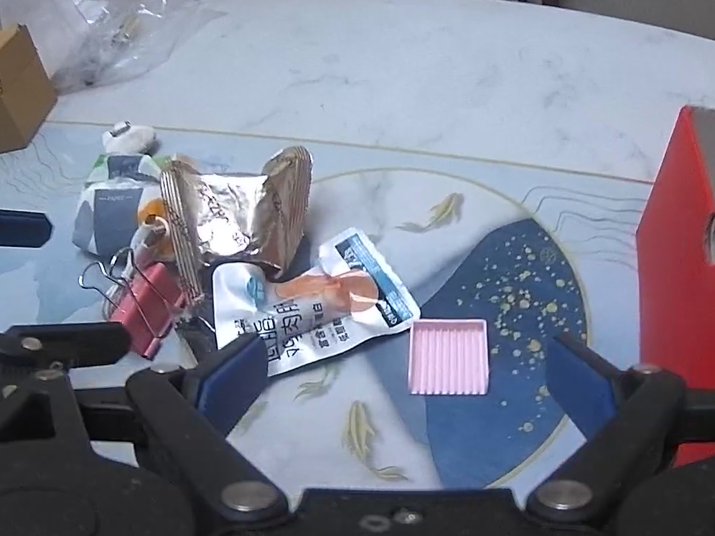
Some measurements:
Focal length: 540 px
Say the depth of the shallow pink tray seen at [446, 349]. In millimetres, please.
291mm
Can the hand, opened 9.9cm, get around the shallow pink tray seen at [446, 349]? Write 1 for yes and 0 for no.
1
